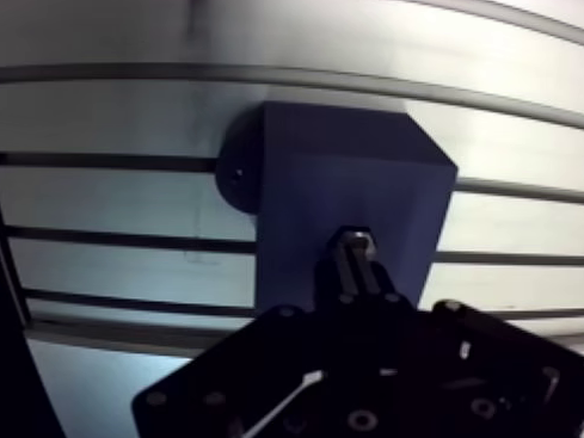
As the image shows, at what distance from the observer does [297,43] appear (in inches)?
8.20

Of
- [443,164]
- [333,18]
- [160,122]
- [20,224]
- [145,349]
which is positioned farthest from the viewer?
[145,349]

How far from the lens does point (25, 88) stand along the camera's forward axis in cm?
20.7

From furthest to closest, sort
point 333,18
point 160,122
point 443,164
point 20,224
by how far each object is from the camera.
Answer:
1. point 20,224
2. point 160,122
3. point 333,18
4. point 443,164

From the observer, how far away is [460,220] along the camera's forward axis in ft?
0.86

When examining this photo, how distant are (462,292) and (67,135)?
26.4cm

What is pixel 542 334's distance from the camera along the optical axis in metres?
0.32

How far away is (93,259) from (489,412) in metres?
0.24

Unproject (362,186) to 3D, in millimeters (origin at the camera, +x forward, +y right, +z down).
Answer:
(171, 26, -12)

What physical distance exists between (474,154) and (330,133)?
0.10 meters

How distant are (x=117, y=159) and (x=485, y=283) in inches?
9.65

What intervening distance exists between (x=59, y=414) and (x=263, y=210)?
11.44 inches

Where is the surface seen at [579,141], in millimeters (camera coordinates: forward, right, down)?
(240, 179, -48)

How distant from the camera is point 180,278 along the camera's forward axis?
0.27 meters

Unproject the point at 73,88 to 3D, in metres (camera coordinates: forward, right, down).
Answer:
(0.211, -0.112, -0.068)

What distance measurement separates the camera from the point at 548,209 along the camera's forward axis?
263 millimetres

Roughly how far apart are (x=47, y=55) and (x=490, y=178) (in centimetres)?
25.2

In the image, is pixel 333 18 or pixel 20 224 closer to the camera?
pixel 333 18

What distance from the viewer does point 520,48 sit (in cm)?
21.2

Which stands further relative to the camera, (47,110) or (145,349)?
(145,349)

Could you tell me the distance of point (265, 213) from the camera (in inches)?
6.81

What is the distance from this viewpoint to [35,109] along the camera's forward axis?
0.21 meters

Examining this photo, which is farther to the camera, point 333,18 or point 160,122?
point 160,122
